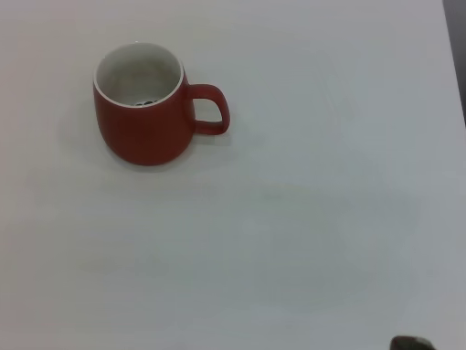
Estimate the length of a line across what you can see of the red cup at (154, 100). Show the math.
Real size: about 10.9 cm
Edge pixels: (126, 44), (181, 151)
Apparent size = sqrt((181 - 126)^2 + (151 - 44)^2) = 120 px
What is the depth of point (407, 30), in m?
0.64
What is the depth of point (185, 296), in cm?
47.9
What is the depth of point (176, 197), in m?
0.53
